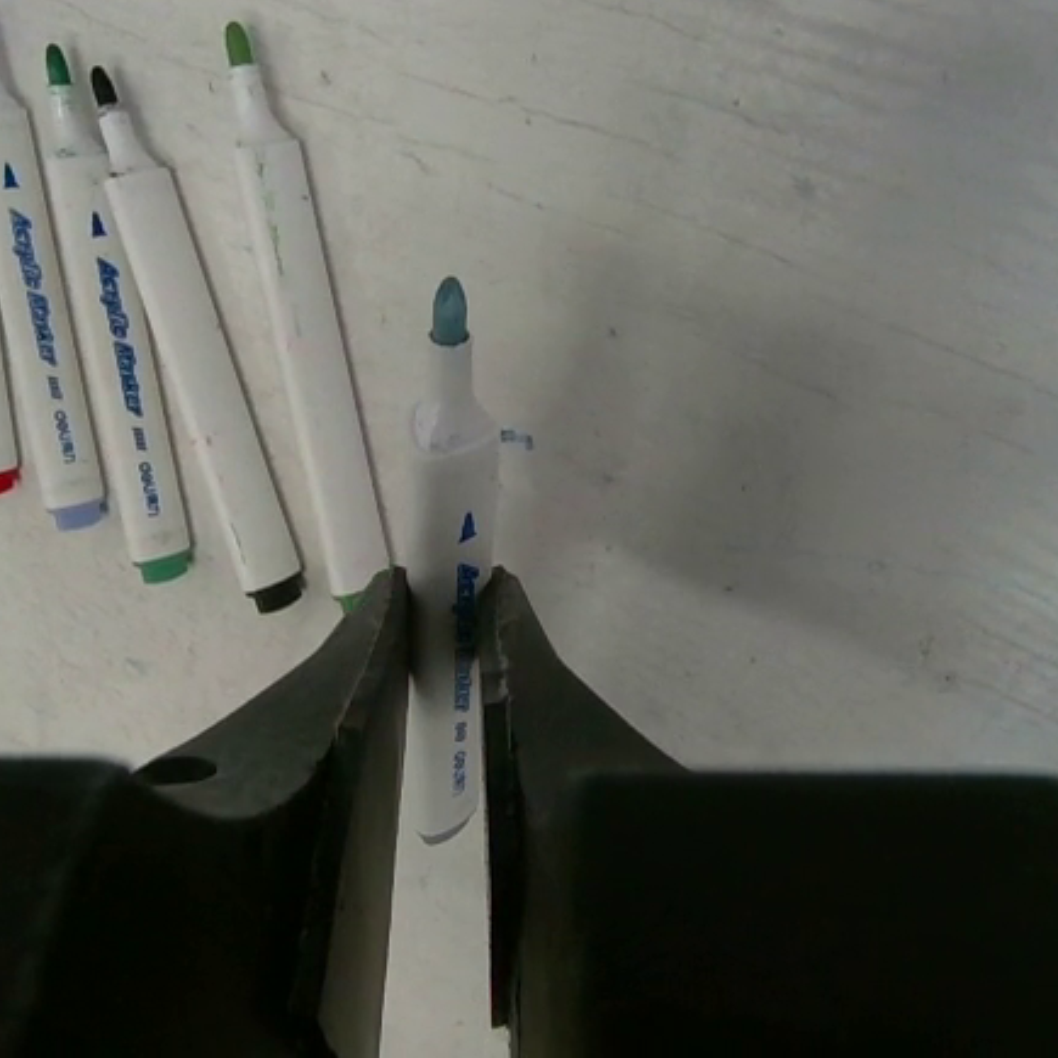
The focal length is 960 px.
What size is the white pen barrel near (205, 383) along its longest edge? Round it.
Around 9 cm
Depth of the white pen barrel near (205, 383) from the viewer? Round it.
Around 19 cm
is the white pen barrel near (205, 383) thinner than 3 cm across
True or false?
True
